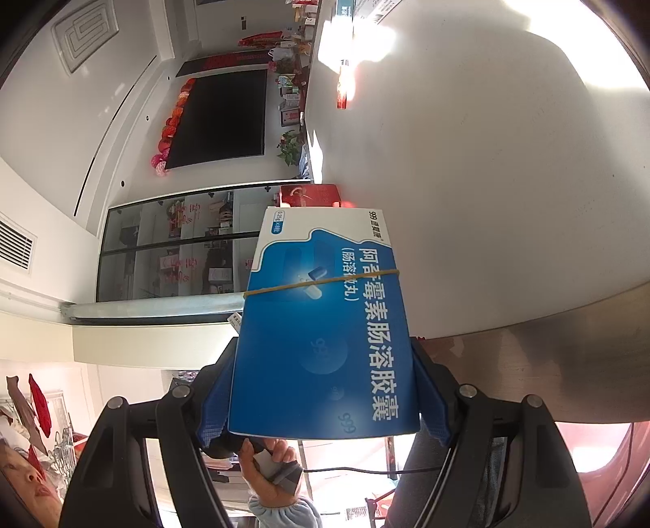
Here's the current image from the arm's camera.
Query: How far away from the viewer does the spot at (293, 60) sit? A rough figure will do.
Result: about 2.5 m
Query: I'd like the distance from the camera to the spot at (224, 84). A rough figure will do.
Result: about 2.4 m
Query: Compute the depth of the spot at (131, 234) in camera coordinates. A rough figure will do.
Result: about 1.6 m
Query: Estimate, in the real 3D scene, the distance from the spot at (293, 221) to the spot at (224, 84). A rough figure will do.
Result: about 3.6 m
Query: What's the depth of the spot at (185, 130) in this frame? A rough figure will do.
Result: about 2.1 m
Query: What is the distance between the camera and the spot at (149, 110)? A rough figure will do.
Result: about 2.1 m
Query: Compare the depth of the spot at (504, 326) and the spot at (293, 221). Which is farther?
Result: the spot at (293, 221)
